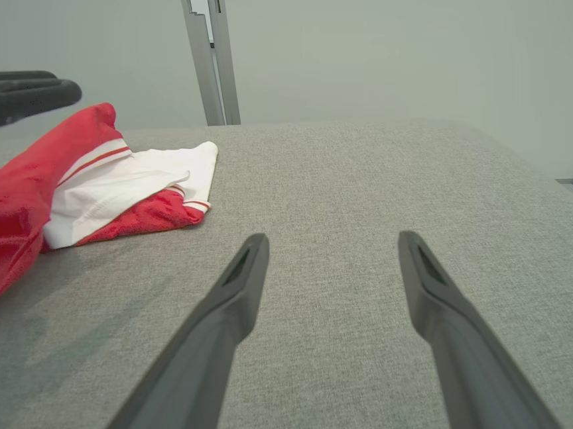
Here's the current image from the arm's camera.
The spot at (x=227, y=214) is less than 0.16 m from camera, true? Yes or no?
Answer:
no
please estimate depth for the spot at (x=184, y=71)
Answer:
68.8 cm
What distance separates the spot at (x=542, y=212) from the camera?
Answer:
27.8 cm
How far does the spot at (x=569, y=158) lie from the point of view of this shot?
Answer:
80.7 cm
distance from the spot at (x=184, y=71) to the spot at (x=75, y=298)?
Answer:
58.7 cm
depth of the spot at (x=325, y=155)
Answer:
36.3 cm
